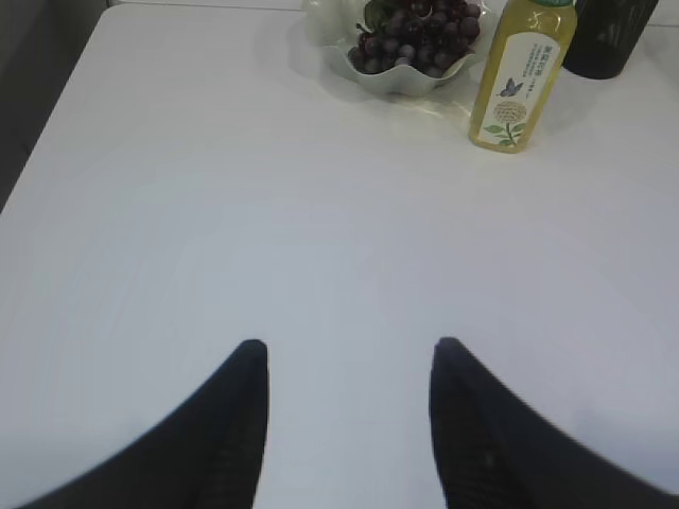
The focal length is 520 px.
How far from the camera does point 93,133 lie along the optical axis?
1.663 ft

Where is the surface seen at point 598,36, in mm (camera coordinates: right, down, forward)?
(280, -217, 569)

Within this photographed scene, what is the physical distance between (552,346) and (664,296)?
4.40 inches

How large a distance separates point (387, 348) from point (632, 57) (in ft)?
1.635

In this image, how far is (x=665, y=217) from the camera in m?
0.471

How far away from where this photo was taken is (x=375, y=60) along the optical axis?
55.3 centimetres

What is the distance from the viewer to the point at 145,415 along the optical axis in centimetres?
34.4

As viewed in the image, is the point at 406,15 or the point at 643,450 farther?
the point at 406,15

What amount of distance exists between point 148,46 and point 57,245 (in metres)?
0.286

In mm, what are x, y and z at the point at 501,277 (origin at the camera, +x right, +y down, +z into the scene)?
(131, 32, 423)

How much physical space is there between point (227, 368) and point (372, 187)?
1.271 feet

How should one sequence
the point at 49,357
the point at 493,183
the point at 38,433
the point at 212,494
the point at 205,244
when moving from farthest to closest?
the point at 493,183, the point at 205,244, the point at 49,357, the point at 38,433, the point at 212,494

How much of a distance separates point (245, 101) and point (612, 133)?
381 millimetres

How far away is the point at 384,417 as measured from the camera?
1.144ft

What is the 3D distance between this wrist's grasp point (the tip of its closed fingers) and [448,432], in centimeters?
2.7

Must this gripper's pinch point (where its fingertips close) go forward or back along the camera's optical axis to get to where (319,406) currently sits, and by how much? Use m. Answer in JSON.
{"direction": "forward", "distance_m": 0.231}

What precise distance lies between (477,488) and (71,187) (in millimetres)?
465

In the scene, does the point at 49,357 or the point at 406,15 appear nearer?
the point at 49,357

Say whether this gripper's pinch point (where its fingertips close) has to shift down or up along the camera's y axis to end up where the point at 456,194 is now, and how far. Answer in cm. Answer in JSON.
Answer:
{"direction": "up", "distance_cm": 7.1}

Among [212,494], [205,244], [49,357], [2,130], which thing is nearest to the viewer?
[212,494]

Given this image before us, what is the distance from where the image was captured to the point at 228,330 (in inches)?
15.09

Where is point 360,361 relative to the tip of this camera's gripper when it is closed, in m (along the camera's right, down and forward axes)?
(0.012, 0.056, 0.252)

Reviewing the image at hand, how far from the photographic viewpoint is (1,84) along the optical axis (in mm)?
1041

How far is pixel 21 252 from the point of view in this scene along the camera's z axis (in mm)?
418

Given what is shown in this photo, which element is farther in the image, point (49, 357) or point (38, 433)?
point (49, 357)

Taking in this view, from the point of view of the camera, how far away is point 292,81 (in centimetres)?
57.2

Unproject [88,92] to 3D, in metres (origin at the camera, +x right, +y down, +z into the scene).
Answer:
(-0.259, -0.150, 0.543)
